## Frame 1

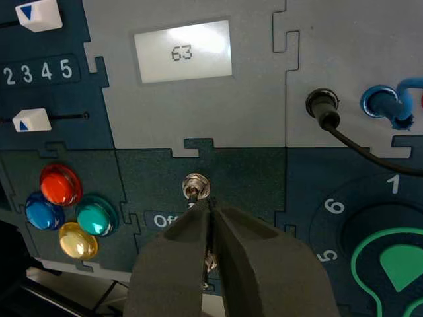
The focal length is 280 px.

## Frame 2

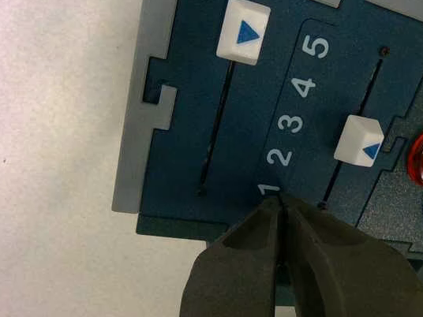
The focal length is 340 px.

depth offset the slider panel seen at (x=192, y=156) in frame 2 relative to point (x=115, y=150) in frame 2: -9.2 centimetres
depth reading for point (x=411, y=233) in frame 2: 16.5 centimetres
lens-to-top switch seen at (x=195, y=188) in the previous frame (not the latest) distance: 16.1 centimetres
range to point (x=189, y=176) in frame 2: 13.6 centimetres
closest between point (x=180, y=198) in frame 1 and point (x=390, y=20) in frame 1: point (x=390, y=20) in frame 1
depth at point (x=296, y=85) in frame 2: 12.4 centimetres
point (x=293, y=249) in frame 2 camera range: 11.5 centimetres
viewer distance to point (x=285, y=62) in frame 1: 13.0 centimetres
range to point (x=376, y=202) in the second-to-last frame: 14.5 centimetres
